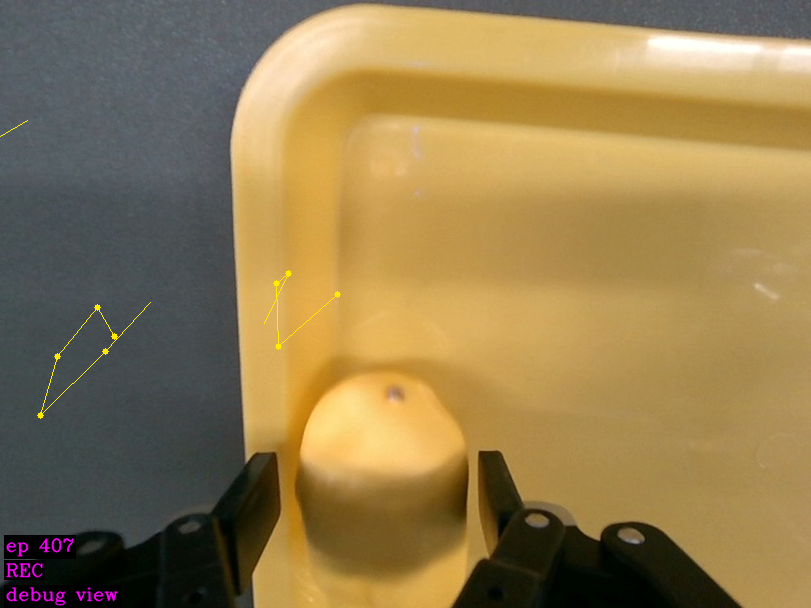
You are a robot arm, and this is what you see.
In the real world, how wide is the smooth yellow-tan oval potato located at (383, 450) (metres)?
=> Around 0.052 meters
